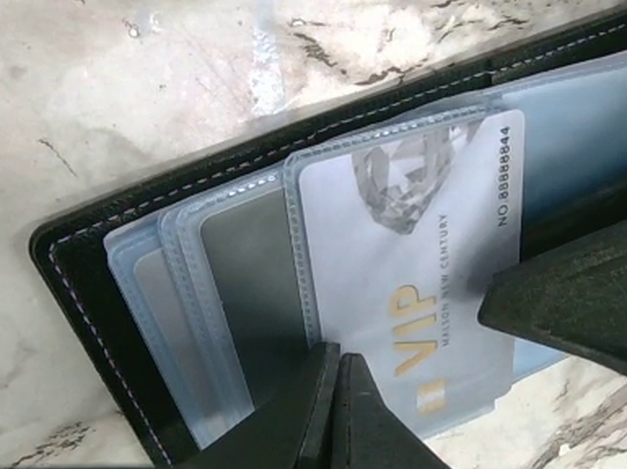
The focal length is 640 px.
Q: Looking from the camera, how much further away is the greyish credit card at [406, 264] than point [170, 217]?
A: 1.0 in
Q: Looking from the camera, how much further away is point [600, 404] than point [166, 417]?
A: 3.6 in
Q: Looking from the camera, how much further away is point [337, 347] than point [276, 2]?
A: 0.8 in
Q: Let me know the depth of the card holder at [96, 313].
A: 5.1 in
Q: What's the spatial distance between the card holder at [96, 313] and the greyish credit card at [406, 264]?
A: 2.7 in
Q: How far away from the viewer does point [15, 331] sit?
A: 5.0 in
